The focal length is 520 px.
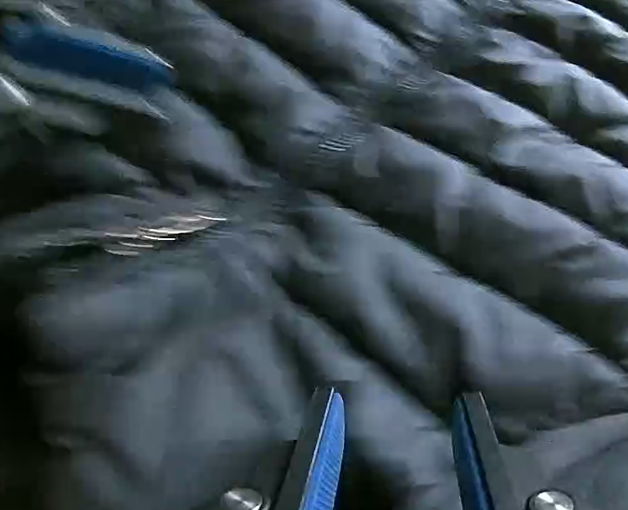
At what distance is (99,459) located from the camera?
114 mm

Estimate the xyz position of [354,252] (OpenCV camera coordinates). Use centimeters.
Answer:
(1.1, -0.1, 14.7)

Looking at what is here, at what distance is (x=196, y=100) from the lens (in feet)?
0.610

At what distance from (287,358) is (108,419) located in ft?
0.166

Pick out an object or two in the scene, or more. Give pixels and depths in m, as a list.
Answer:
- jacket (476, 92): 0.171 m

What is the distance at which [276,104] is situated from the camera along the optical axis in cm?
18.1

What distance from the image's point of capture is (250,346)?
0.446 feet

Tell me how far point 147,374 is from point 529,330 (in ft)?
0.334

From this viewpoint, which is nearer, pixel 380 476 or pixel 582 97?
pixel 380 476

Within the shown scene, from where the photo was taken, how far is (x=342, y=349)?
0.135 meters

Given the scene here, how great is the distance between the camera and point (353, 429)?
121 millimetres

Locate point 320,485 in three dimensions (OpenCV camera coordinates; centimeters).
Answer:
(0.0, 4.0, 8.4)

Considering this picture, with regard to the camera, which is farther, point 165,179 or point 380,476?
point 165,179

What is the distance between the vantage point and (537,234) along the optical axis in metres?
0.138

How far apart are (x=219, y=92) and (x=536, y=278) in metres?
0.130

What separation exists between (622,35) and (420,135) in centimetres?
10.6

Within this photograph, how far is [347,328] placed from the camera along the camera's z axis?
137mm
